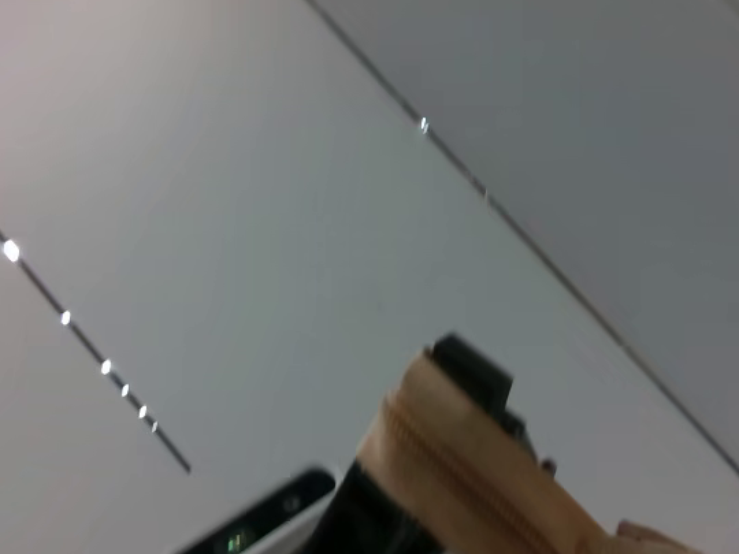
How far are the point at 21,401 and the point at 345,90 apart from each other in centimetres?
47.1

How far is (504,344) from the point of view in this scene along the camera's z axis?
0.876 meters

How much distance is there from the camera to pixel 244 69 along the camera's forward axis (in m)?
0.943

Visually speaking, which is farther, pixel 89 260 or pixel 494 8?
pixel 89 260

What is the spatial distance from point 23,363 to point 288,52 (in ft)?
1.439

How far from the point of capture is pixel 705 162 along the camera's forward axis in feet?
2.121

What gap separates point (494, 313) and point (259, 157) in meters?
0.308

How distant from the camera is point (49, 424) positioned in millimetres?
805

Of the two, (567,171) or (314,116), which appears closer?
(567,171)

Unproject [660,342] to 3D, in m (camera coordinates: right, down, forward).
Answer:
(0.296, 0.067, 0.842)

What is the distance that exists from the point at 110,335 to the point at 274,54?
14.39 inches

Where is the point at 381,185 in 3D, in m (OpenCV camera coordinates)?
(0.013, -0.101, 0.915)

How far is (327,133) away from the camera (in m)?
0.928

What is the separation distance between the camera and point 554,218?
85.4 cm

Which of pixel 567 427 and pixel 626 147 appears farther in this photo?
pixel 567 427

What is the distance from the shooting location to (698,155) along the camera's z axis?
0.648m

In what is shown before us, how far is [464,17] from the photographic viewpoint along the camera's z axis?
768 mm

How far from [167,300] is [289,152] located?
8.26 inches

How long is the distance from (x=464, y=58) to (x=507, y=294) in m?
0.253

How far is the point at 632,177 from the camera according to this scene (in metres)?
0.723

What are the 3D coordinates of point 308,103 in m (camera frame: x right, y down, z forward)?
(-0.068, -0.196, 0.937)
